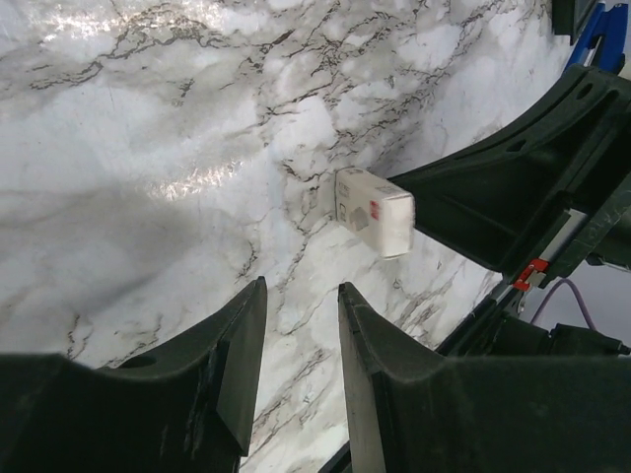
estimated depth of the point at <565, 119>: 16.4 cm
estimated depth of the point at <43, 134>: 11.6 cm
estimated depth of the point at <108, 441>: 4.3 cm
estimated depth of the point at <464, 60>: 28.4 cm
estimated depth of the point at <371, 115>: 22.5 cm
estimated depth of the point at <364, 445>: 7.4 cm
